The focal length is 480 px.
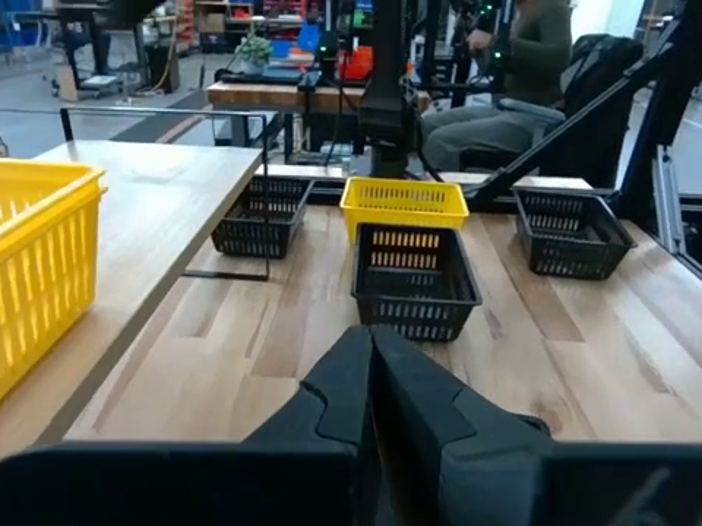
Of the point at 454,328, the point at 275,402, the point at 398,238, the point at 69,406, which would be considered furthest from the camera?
the point at 398,238

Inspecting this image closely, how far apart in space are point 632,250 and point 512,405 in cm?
37.6

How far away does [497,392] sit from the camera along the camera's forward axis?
39.3cm

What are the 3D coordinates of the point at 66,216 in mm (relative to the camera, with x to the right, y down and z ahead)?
(-115, -19, 186)

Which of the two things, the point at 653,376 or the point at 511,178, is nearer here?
the point at 653,376

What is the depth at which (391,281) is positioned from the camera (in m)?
0.543

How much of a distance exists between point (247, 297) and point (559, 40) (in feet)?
5.594

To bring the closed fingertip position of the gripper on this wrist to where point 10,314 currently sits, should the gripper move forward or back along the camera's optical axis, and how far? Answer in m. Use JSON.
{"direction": "forward", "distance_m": 0.054}

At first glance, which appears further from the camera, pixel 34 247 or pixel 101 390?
pixel 101 390

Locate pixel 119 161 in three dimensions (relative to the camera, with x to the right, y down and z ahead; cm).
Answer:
(-21.1, -9.2, 42.2)

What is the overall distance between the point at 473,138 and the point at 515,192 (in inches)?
48.54

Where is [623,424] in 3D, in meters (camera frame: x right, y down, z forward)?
(0.210, 0.125, 0.369)

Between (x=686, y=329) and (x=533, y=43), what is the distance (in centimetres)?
152.1

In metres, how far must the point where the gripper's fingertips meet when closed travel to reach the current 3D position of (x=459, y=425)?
0.048

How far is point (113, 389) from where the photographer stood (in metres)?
0.375

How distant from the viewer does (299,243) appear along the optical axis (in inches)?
24.38

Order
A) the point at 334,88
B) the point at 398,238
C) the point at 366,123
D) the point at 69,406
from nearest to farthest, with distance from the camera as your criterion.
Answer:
1. the point at 69,406
2. the point at 398,238
3. the point at 366,123
4. the point at 334,88

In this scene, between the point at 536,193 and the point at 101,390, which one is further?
the point at 536,193

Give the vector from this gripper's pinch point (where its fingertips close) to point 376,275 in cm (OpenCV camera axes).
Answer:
(2.3, -0.6, 43.7)

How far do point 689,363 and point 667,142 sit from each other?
1.204ft

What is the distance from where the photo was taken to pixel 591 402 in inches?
15.28

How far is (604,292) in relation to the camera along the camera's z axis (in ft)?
1.772

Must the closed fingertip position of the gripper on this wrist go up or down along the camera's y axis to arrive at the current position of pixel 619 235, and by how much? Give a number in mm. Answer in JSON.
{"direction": "up", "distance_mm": 51}

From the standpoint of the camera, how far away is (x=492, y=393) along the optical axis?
15.47 inches

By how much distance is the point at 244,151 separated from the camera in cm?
46.5

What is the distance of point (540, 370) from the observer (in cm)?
42.0

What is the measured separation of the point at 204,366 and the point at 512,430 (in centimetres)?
38.1
